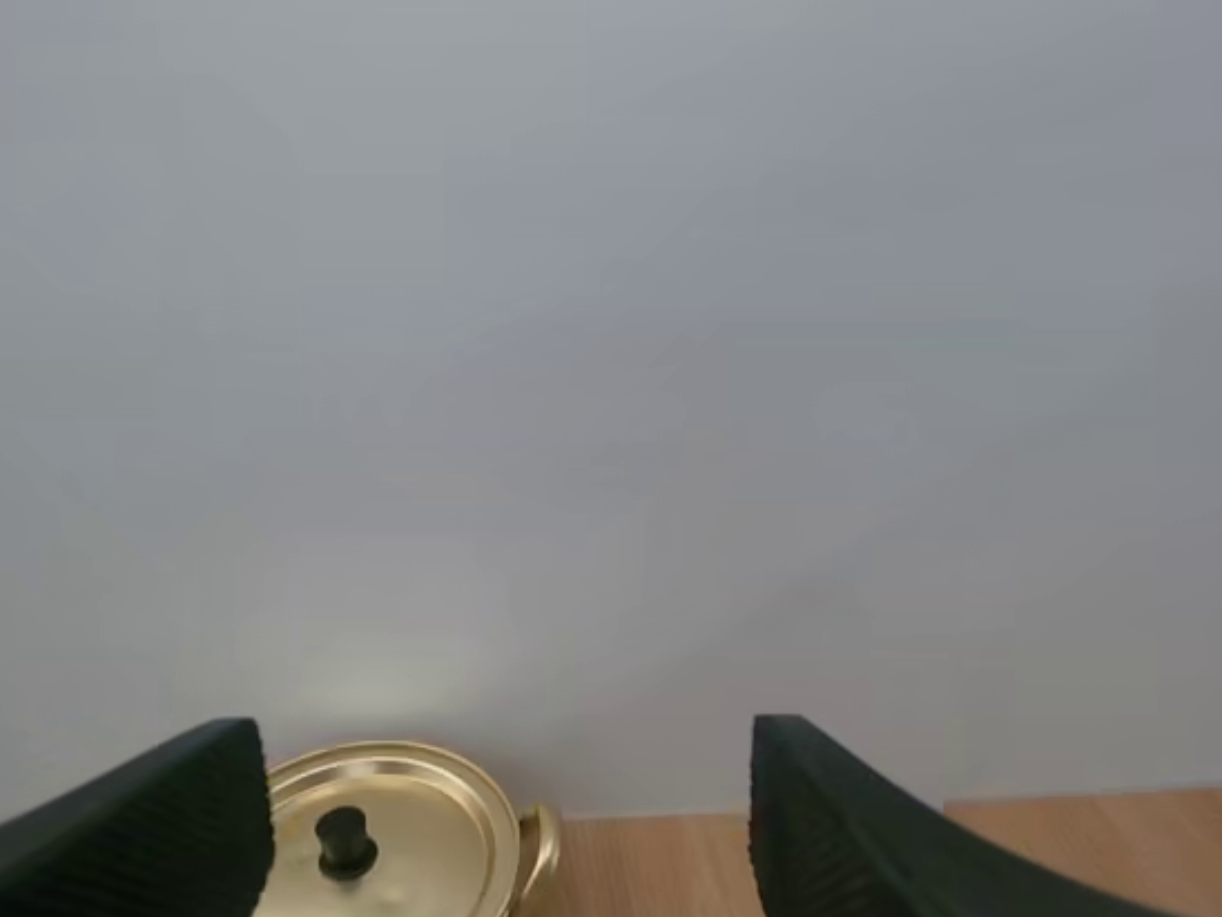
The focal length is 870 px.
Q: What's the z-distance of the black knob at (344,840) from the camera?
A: ~401 millimetres.
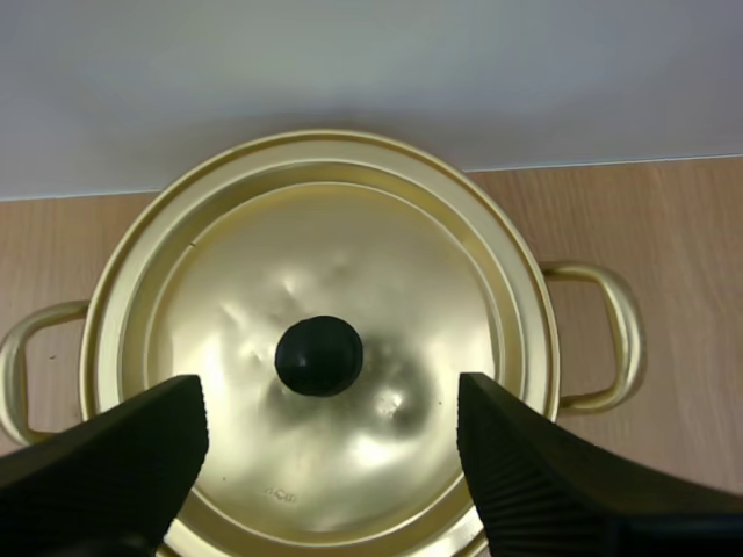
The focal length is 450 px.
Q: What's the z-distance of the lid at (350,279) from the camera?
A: ~167 millimetres.
